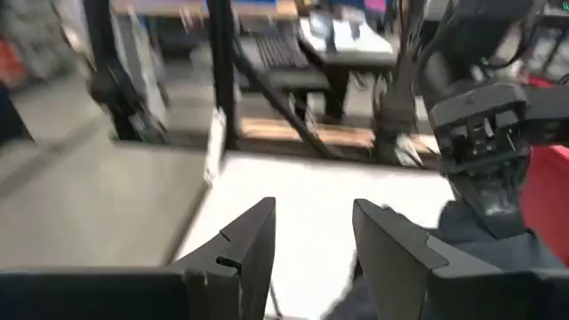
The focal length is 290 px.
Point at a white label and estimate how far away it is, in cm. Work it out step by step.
Location: (216, 142)
Endpoints: (210, 183), (221, 109)
Size in the image = √((221 − 210)² + (183 − 109)²) = 75 px
Physical size ≈ 15.9 cm
Distance from the camera = focal length × physical size ÷ size in the image = 290 × 15.9 ÷ 75 = 61.5 cm
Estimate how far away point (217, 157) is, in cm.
60.4
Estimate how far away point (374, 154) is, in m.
0.67
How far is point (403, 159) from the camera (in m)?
0.66
